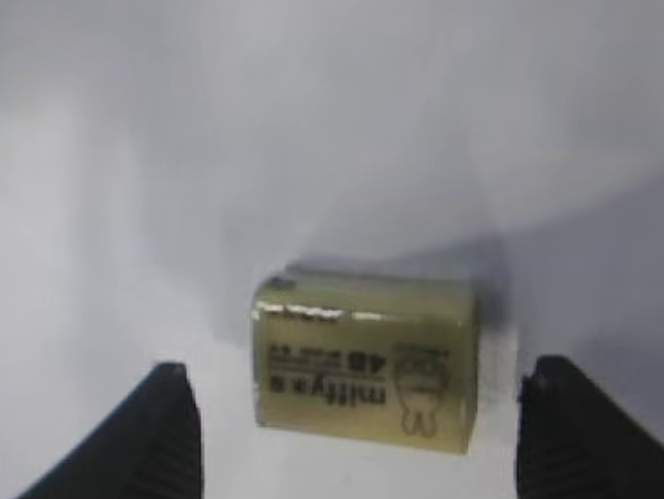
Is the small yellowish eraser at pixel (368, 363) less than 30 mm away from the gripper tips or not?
Yes

